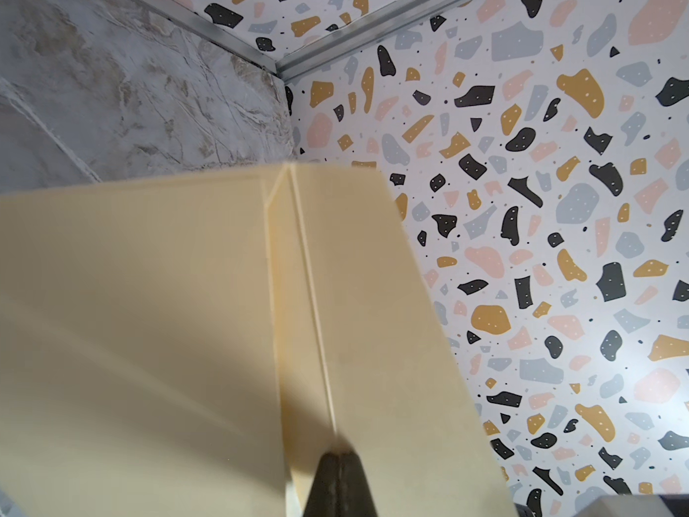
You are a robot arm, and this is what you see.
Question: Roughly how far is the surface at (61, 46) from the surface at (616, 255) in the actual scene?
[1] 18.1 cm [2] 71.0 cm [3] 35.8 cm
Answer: 2

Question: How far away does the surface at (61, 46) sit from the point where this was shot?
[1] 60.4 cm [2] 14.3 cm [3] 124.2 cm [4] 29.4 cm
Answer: 4

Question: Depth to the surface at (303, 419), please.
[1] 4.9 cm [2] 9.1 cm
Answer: 2

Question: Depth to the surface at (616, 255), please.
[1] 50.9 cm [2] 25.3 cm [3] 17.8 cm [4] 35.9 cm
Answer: 1

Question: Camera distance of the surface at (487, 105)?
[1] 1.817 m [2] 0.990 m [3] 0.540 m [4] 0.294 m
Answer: 3

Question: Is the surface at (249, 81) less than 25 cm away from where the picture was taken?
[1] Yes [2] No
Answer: 2

